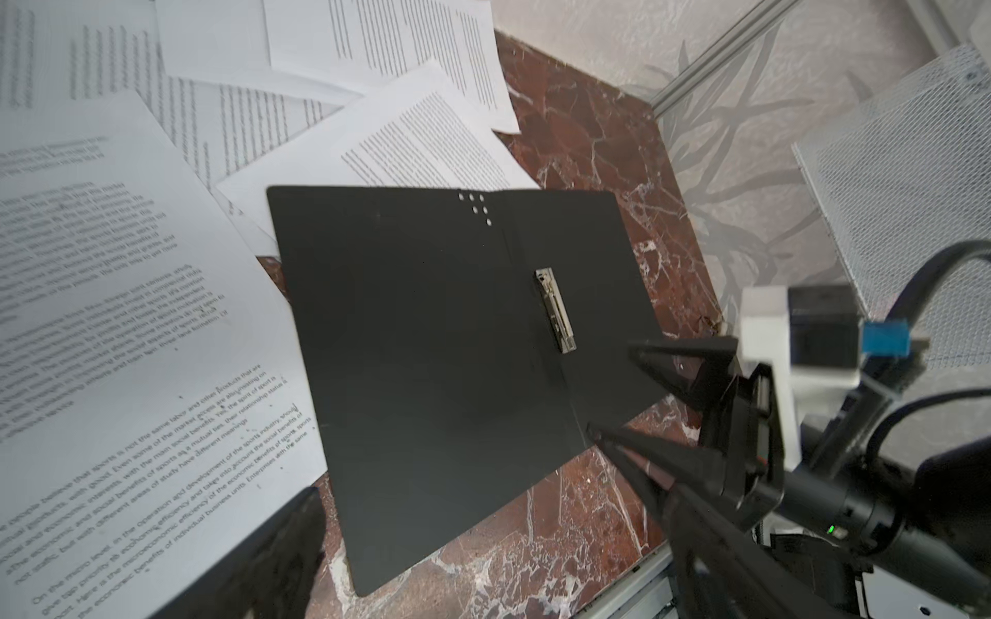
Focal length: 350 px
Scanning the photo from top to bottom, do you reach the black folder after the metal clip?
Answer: yes
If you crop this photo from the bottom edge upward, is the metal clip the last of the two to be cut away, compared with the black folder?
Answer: yes
